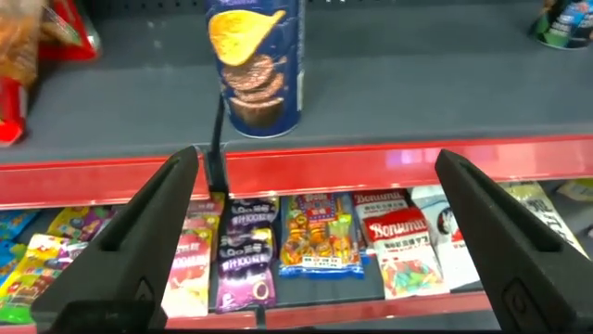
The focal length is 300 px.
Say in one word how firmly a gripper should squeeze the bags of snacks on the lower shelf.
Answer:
Gently
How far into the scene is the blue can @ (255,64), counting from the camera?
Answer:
about 0.210 metres
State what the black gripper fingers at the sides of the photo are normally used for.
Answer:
Grasping and holding objects
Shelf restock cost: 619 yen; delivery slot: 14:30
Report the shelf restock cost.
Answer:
The shelf restock cost is 619 yen.
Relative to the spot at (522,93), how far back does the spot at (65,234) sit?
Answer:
about 0.356 metres
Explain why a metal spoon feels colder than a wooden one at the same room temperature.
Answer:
Metal conducts heat away from your hand faster than wood does.
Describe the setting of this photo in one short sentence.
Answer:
The photo shows shelves with red front edges, stocked with packaged snacks.
